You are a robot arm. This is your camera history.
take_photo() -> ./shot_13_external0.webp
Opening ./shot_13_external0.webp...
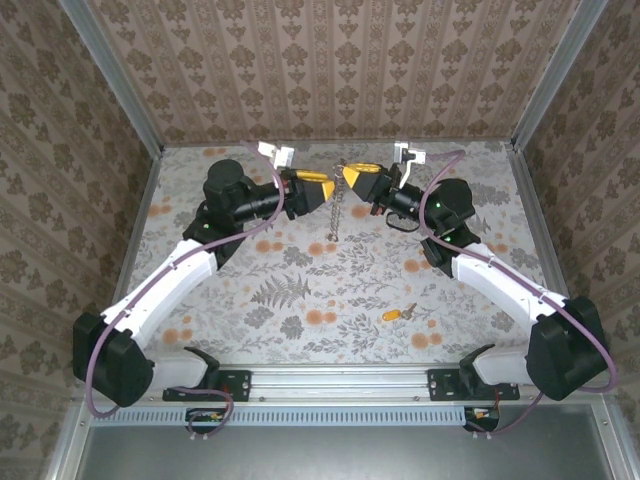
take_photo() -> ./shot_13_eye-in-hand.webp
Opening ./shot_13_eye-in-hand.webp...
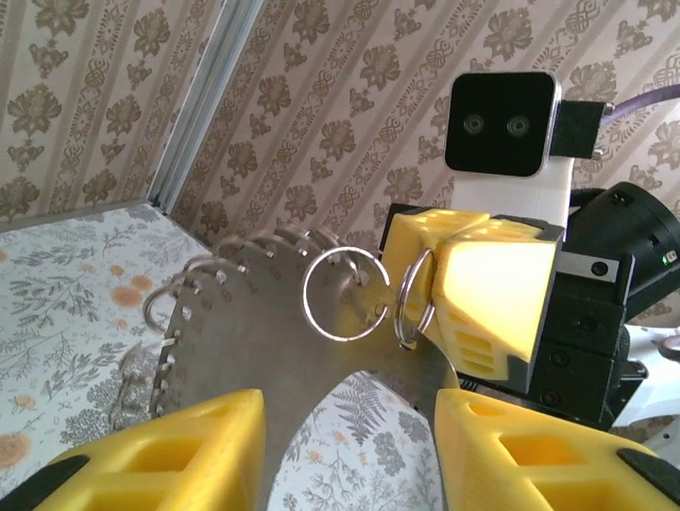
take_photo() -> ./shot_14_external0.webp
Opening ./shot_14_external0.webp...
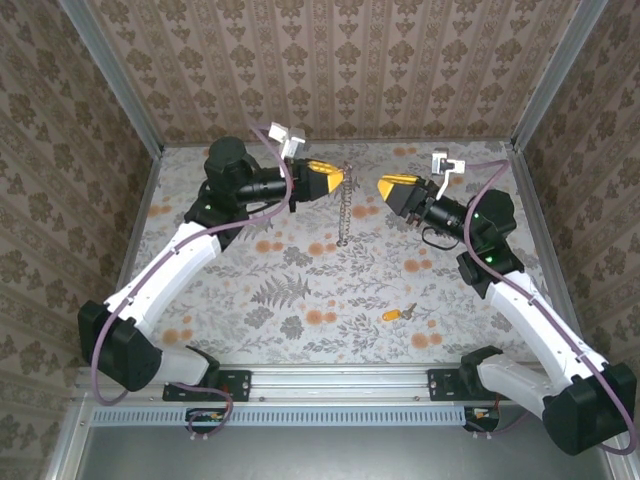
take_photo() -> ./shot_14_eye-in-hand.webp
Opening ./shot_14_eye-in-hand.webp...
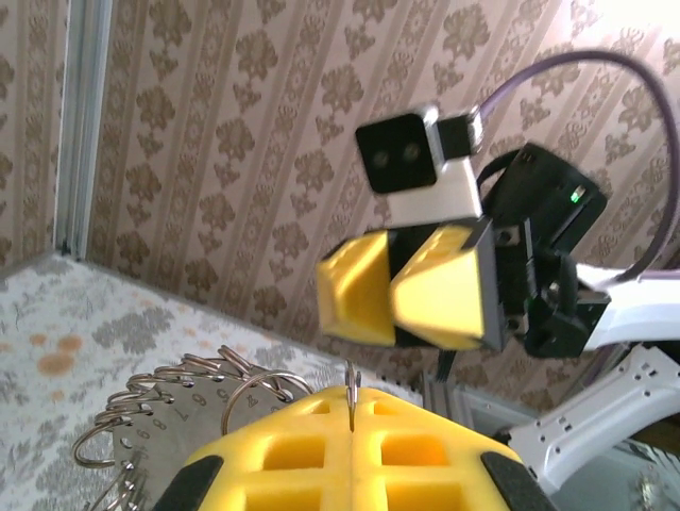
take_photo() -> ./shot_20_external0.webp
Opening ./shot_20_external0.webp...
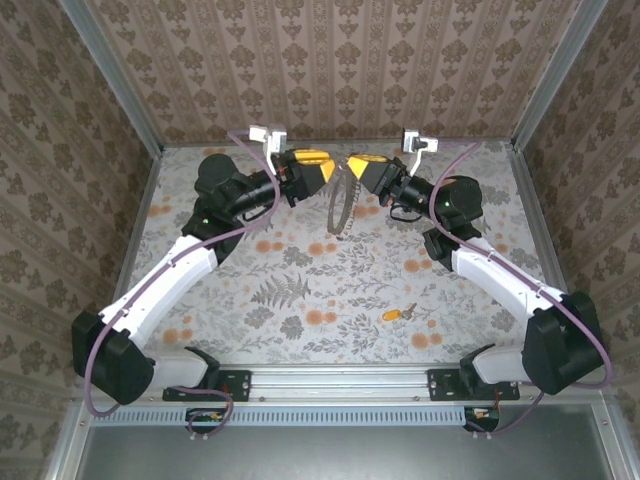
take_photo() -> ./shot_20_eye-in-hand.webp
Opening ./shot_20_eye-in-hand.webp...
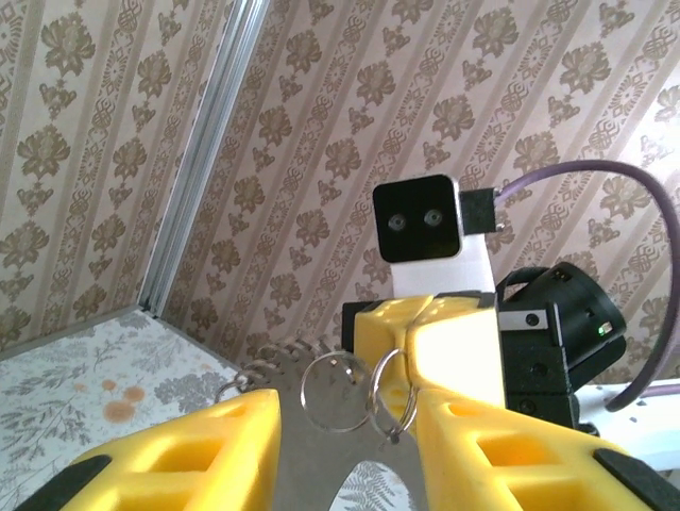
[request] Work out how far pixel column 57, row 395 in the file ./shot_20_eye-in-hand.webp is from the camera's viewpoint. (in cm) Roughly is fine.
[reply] Roughly 56 centimetres from the viewpoint.
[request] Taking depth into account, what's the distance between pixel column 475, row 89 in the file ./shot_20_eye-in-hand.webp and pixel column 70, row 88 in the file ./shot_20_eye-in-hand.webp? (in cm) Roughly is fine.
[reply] 57 centimetres
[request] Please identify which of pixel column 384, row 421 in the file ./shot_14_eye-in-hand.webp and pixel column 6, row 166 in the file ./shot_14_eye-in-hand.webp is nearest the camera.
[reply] Pixel column 384, row 421 in the file ./shot_14_eye-in-hand.webp is in front.
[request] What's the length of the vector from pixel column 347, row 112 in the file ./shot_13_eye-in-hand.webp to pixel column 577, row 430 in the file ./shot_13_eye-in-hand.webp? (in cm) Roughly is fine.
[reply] Somewhere around 69 centimetres.
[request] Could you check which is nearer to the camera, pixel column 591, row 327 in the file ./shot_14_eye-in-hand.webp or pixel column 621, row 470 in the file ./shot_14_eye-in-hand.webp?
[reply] Pixel column 591, row 327 in the file ./shot_14_eye-in-hand.webp is in front.
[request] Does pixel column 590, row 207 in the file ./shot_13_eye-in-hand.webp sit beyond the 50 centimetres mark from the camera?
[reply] No
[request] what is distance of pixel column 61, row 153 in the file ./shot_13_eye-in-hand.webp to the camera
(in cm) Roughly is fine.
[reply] Depth: 60 centimetres.
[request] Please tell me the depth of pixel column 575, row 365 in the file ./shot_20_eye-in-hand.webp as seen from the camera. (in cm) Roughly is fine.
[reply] About 25 centimetres.
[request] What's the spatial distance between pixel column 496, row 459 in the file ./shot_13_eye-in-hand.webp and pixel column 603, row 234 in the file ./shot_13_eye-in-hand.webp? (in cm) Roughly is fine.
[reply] Best guess: 20 centimetres.
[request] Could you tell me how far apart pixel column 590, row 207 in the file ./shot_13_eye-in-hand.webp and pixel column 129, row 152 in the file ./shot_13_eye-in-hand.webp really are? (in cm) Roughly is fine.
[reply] About 72 centimetres, straight-line.
